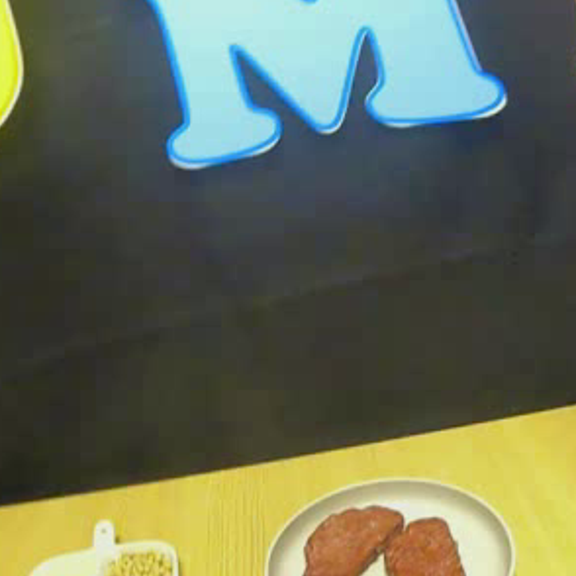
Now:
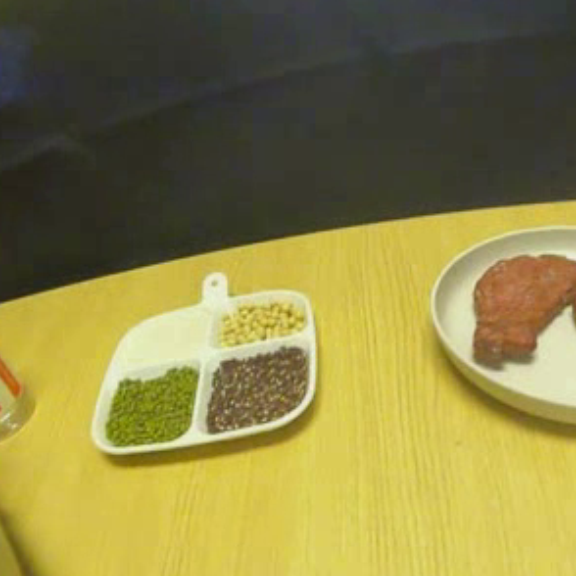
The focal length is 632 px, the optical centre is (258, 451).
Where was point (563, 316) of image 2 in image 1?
[374, 565]
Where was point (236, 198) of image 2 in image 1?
[123, 442]
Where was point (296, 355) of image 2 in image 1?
out of view
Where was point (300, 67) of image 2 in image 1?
[176, 330]
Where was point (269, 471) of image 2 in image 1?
out of view
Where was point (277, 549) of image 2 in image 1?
out of view
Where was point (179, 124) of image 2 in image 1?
[75, 378]
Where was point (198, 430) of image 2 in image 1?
out of view
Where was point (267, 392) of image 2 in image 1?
out of view
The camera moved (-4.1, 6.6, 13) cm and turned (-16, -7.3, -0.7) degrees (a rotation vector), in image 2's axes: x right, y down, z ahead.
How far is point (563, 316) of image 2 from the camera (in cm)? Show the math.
Same point in image 1: (374, 565)
Lens distortion: too large to triangulate
Depth by eye ≈ 38.9 cm
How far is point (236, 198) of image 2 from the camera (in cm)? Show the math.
Same point in image 1: (123, 442)
Lens distortion: too large to triangulate
Depth by eye ≈ 57.4 cm
